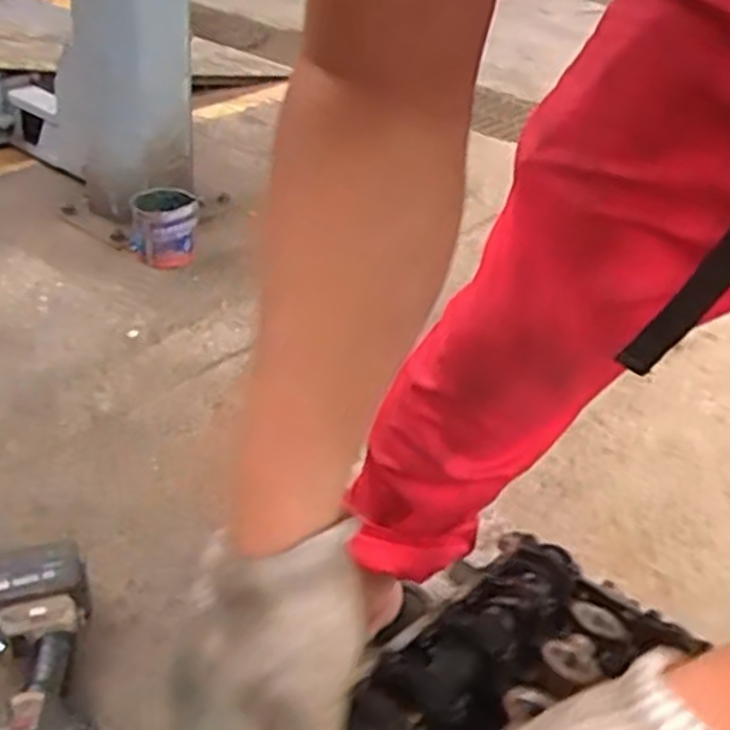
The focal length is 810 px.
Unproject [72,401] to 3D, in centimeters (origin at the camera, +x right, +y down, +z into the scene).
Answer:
(-44.5, 5.3, 123.4)

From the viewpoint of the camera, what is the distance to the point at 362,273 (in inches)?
14.38

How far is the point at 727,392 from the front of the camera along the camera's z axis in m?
1.426

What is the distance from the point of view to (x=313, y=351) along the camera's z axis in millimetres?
358

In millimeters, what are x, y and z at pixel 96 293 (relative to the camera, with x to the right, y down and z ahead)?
(-483, -130, 1447)

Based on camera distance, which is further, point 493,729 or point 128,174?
point 128,174

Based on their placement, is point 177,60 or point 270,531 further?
point 177,60

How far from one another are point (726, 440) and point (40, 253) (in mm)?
1259

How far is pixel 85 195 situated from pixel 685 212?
56.62 inches

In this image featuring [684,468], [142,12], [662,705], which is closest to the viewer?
[662,705]

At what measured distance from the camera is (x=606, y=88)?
1.707 ft

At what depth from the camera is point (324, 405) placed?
0.356m

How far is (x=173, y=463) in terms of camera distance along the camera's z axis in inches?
46.10

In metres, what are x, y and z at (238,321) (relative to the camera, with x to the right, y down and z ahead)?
(-0.222, -0.077, 1.416)

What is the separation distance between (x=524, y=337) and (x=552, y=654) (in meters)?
0.201

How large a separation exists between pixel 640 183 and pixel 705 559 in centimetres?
74.8

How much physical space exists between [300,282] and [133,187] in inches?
52.99

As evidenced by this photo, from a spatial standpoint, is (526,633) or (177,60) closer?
(526,633)

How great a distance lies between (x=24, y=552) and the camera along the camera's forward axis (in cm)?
94.3

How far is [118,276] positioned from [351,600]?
1266mm

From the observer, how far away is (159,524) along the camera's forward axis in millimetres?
1094

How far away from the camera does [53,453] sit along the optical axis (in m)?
1.163

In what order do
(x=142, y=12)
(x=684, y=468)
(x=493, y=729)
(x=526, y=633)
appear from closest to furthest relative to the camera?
(x=493, y=729)
(x=526, y=633)
(x=684, y=468)
(x=142, y=12)
